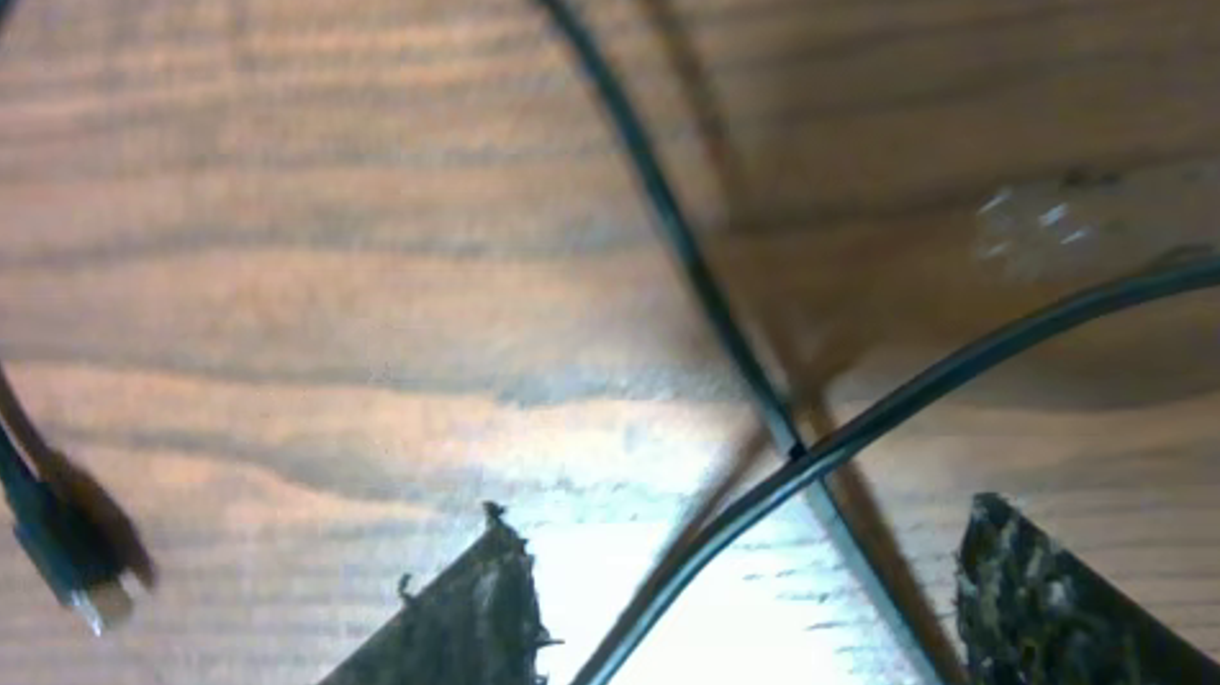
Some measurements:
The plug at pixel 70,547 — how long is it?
Maybe 0.031 meters.
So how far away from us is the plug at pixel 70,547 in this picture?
0.156 meters.
